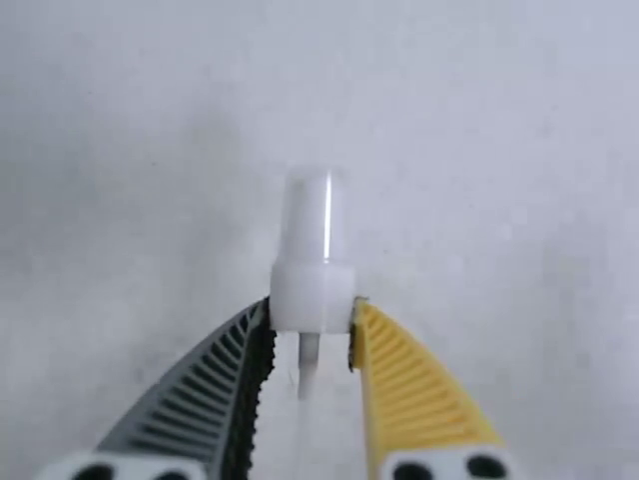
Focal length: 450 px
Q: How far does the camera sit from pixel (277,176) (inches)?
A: I'd estimate 7.1 inches.
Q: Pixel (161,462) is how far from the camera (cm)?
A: 7.5 centimeters or so.
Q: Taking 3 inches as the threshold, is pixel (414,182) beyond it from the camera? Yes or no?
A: Yes.
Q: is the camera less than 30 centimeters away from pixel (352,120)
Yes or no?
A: Yes.
